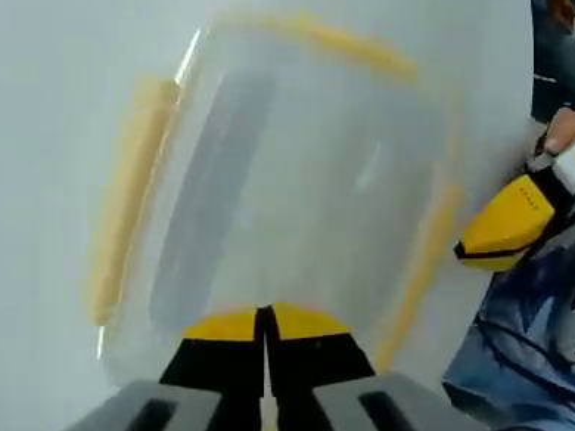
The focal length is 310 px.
From the viewpoint of this shot, is pixel (124,126) under 380 mm away? Write 1 for yes and 0 for no. Answer: 1
What distance is there between pixel (272,197) and pixel (124,126)? Answer: around 111 mm
Find the distance between pixel (280,120) and the camera. Answer: around 195 mm
